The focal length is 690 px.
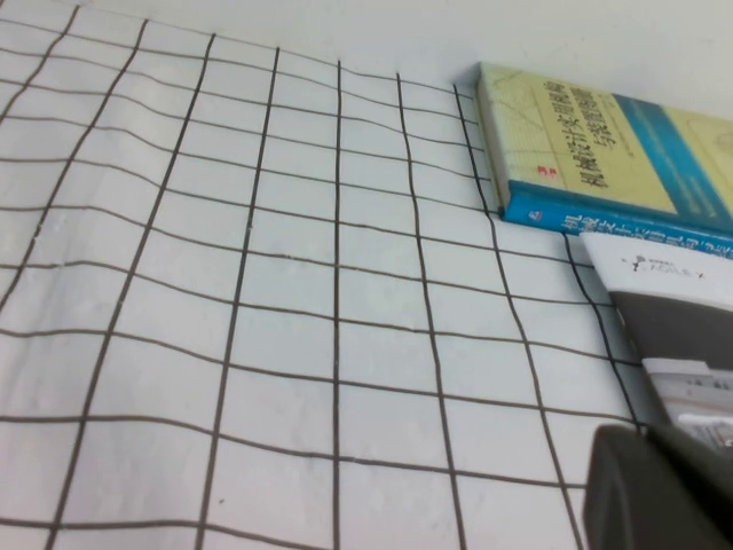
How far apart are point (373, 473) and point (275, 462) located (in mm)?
39

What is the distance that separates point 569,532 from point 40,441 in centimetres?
20.2

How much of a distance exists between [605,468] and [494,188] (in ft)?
1.169

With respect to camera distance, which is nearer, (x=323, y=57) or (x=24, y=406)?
(x=24, y=406)

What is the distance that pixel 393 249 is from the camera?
38.2 cm

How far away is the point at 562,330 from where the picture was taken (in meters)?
0.366

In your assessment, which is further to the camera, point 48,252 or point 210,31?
point 210,31

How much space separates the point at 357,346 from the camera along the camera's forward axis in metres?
0.321

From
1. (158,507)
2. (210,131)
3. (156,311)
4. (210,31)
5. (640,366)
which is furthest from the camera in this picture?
(210,31)

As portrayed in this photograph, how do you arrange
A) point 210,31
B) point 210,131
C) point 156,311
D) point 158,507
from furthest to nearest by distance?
point 210,31, point 210,131, point 156,311, point 158,507

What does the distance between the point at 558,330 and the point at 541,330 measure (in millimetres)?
10

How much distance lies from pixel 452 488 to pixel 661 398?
0.113 m

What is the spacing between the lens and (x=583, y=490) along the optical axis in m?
0.293

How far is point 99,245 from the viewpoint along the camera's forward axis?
323 millimetres

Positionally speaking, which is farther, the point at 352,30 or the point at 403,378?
the point at 352,30

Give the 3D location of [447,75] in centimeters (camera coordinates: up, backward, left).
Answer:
(16.9, -54.7, -6.5)

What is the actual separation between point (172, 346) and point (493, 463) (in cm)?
14.3

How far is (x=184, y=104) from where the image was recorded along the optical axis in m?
0.436

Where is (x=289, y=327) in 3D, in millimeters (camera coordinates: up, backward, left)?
(-17, -319, 35)

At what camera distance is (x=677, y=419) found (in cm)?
31.1

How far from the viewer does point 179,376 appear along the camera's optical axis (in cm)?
28.1

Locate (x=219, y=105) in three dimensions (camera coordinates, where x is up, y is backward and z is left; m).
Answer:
(0.117, -0.445, 0.093)

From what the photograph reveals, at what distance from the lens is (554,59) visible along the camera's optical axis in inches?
21.35
